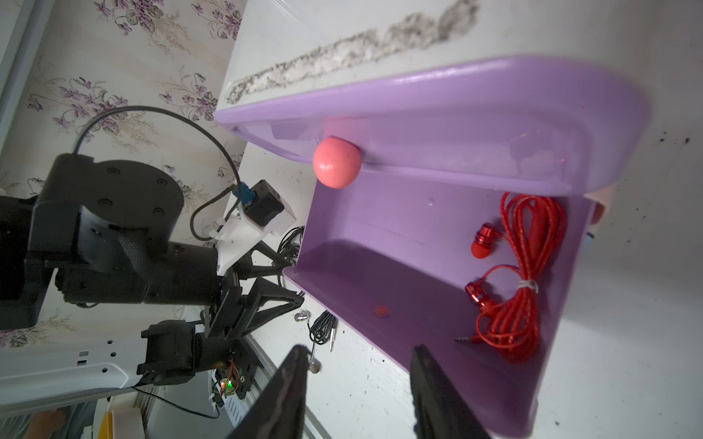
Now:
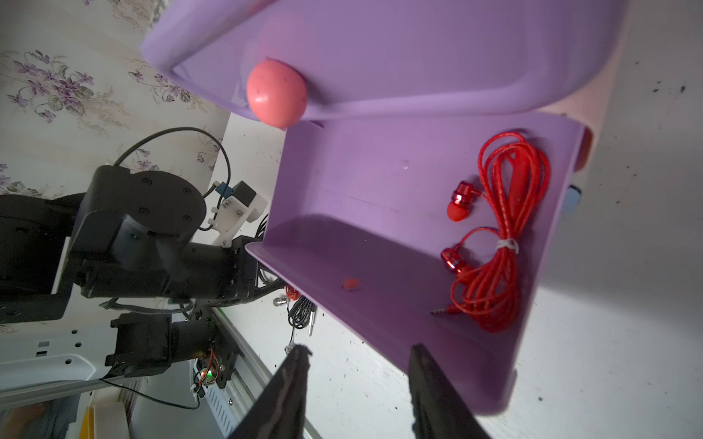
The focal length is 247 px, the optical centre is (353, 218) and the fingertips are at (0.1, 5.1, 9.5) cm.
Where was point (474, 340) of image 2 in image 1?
[497, 369]
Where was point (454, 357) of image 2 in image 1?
[481, 385]
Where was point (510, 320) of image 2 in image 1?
[532, 352]
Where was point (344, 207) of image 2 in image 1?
[371, 236]
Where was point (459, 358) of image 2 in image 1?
[485, 386]
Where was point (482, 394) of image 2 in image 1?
[506, 420]
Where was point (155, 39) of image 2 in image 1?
[231, 111]
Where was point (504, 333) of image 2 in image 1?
[527, 364]
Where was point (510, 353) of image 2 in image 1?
[533, 384]
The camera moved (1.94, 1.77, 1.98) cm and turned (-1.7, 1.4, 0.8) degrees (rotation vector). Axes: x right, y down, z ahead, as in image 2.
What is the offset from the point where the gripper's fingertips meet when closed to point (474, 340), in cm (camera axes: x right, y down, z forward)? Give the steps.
Same point in image 1: (497, 369)
Lens distortion: small
Corrected for the turn = (497, 369) rotated by (1.7, -1.4, -0.8) degrees = (489, 355)
Disparity in x = 489 - 474 = 15 px
Pixels from centre = 489 - 353 = 136 px
Depth = (focal length × move right - pixels from centre × move ahead) / disparity = (247 × 1.94 - 136 × 1.98) / 15 = (479.18 - 269.28) / 15 = 209.9 / 15 = 14.0 cm
Right of the camera ≈ 6.9 cm
Down from the camera ≈ 6.4 cm
From the fingertips = (right, down, depth) - fingertips = (6.9, 6.4, 14.0) - (0.1, 5.1, 9.5) = (6.8, 1.3, 4.5) cm
Between the fingers? no
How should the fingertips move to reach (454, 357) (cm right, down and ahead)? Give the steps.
Same point in image 1: (481, 385)
Lens distortion: small
Corrected for the turn = (481, 385) rotated by (1.7, -1.4, -0.8) degrees = (473, 371)
Disparity in x = 473 - 454 = 19 px
Pixels from centre = 473 - 353 = 120 px
Depth = (focal length × move right - pixels from centre × move ahead) / disparity = (247 × 1.94 - 120 × 1.98) / 19 = (479.18 - 237.6) / 19 = 241.58 / 19 = 12.7 cm
Right of the camera ≈ 5.2 cm
Down from the camera ≈ 6.7 cm
From the fingertips = (right, down, depth) - fingertips = (5.2, 6.7, 12.7) - (0.1, 5.1, 9.5) = (5.1, 1.6, 3.2) cm
Between the fingers? no
